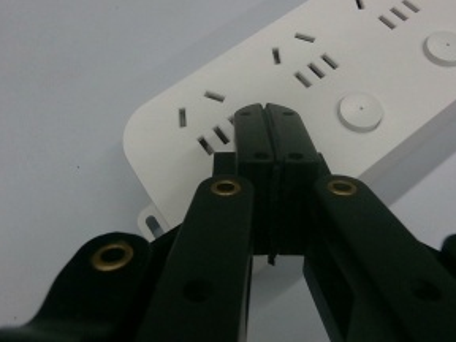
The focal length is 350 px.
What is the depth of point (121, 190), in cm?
14.5
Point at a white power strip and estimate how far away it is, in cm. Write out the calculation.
Position in the image: (404, 40)
Endpoints: (301, 5), (398, 159)
Apparent size = √((398 - 301)² + (159 - 5)²) = 182 px
Real size ≈ 7.1 cm
Depth = focal length · real size / apparent size = 350 · 7.1 / 182 = 13.7 cm
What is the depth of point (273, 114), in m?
0.10
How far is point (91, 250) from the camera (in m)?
0.06
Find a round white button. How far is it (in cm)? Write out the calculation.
Position in the image: (360, 108)
Endpoints: (339, 113), (382, 113)
Apparent size = 382 - 339 = 43 px
Real size ≈ 1.4 cm
Depth = focal length · real size / apparent size = 350 · 1.4 / 43 = 11.4 cm
